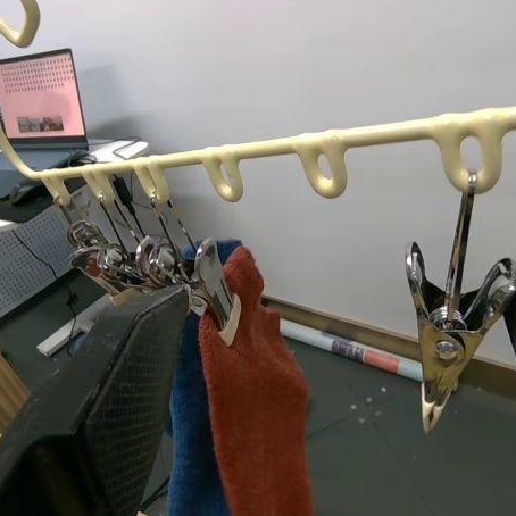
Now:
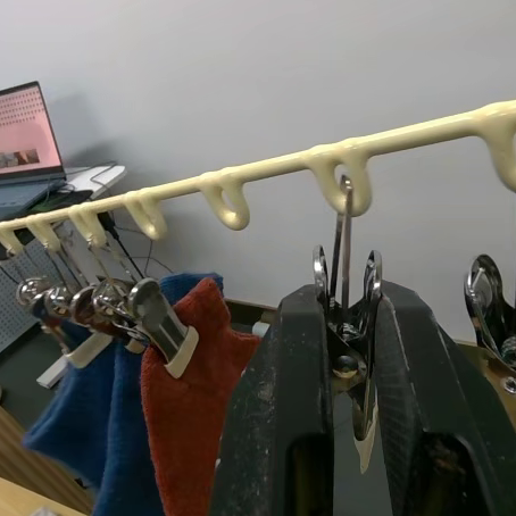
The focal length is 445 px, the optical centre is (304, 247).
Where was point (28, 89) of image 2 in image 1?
[60, 55]
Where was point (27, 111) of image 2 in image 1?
[57, 78]
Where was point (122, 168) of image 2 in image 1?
[145, 144]
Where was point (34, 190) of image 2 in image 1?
[56, 157]
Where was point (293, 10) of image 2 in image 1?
[336, 2]
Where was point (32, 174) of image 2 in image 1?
[55, 141]
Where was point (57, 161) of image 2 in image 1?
[81, 131]
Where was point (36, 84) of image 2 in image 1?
[69, 51]
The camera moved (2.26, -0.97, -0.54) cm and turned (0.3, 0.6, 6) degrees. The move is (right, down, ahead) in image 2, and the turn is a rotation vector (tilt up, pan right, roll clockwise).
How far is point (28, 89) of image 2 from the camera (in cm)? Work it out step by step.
In image 1: (60, 55)
Lens distortion: small
Corrected for the turn = (60, 55) rotated by (-0.3, -0.6, -6) degrees = (36, 83)
Disparity in x = 36 - 28 = 8 px, too small to triangulate
Depth by eye ~ 101.7 cm
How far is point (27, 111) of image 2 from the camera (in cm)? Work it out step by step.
In image 1: (57, 78)
Lens distortion: small
Corrected for the turn = (57, 78) rotated by (-0.3, -0.6, -6) degrees = (35, 107)
Disparity in x = 35 - 27 = 8 px, too small to triangulate
Depth by eye ~ 103.6 cm
